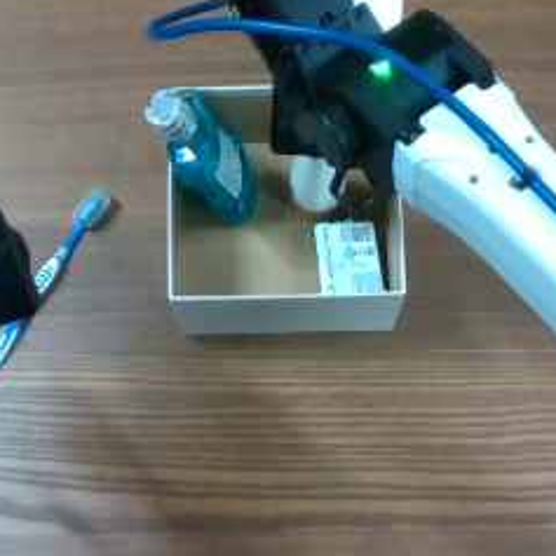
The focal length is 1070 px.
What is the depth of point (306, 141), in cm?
71.3
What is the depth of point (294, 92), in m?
0.707
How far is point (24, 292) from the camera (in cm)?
63.8
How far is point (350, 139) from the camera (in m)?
0.535
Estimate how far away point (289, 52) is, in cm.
59.9
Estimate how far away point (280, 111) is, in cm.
70.9
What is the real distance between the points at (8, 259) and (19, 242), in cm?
6.3
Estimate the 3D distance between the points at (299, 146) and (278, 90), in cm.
3.9
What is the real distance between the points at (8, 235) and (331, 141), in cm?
21.5
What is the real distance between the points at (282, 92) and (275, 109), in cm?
1.2
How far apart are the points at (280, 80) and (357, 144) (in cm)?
18.3
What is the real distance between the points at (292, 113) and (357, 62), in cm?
17.8
